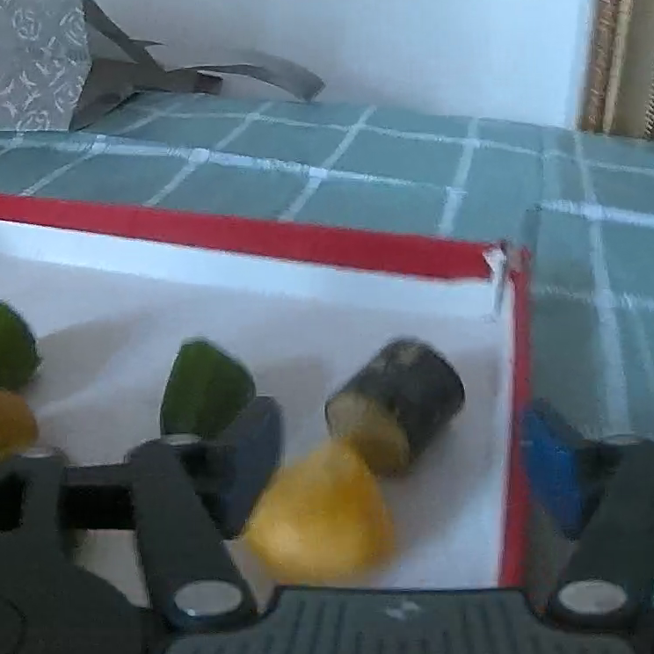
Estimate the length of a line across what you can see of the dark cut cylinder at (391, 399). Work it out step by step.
Physical size ≈ 3.2 cm
Endpoints: (359, 370), (435, 438)
Size in the image = √((435 − 359)² + (438 − 370)²) = 102 px
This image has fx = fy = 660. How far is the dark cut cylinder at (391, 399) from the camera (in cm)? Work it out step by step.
Depth = focal length × physical size / size in the image = 660 × 3.2 / 102 = 20.7 cm
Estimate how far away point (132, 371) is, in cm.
24.1
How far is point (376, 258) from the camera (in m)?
0.288
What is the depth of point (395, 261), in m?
0.288
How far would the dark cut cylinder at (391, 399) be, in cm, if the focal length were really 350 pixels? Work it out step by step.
Depth = focal length × physical size / size in the image = 350 × 3.2 / 102 = 11.0 cm
